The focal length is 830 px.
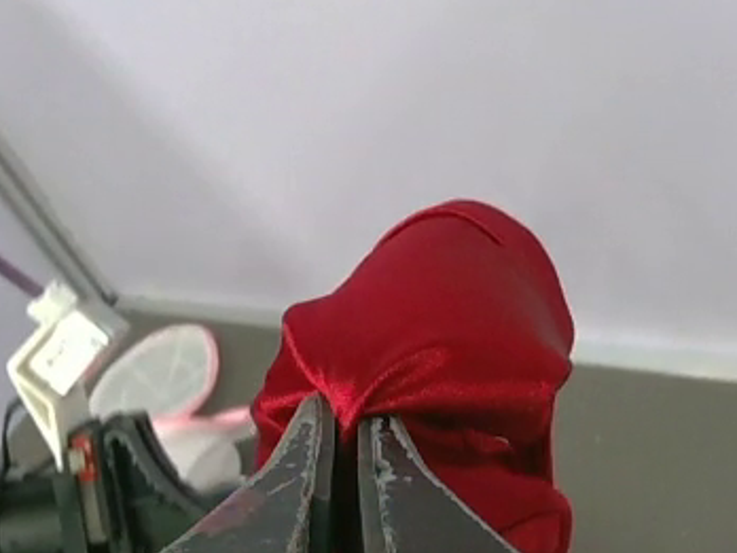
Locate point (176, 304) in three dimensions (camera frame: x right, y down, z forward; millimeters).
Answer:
(-227, 33, 986)

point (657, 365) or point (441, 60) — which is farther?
point (657, 365)

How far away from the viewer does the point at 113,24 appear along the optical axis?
720 millimetres

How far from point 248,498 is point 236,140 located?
2.263 ft

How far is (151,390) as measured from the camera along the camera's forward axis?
87.6 centimetres

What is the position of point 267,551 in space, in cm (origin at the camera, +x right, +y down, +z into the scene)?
(-1.0, 2.7, 8.0)

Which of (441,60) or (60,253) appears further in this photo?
(60,253)

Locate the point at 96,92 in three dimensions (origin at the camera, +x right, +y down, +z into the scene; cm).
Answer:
(-25.8, -17.5, 79.3)

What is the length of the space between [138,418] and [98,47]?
1.482 ft

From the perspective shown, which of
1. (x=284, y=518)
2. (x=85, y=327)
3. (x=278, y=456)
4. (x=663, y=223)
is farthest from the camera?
(x=663, y=223)

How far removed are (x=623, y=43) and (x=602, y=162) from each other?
3.89 inches

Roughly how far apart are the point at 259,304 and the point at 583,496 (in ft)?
1.433

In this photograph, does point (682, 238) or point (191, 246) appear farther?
point (191, 246)

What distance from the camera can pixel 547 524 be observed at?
16.0 centimetres

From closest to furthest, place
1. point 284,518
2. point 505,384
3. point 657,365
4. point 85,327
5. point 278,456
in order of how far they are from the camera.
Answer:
point 284,518
point 278,456
point 505,384
point 85,327
point 657,365

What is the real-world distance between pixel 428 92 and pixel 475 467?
1.695 ft

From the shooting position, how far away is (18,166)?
3.045ft

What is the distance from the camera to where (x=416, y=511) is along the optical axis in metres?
0.092

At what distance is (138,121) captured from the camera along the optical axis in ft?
2.616

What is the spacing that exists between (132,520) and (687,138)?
43.4cm

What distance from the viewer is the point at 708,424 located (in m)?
0.642

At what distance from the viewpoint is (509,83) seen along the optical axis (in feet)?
1.975

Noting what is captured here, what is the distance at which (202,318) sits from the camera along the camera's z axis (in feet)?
3.119
